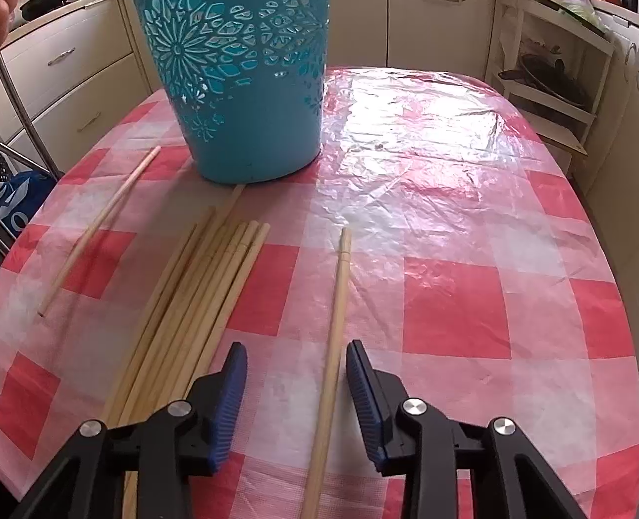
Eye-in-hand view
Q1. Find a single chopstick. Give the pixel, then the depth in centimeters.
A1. (332,336), 13.3 cm

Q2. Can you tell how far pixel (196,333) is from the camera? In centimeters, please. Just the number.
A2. 13.6

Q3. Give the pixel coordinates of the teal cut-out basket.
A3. (236,54)

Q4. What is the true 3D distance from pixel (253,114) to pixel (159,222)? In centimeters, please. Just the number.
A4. 9.7

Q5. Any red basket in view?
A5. no

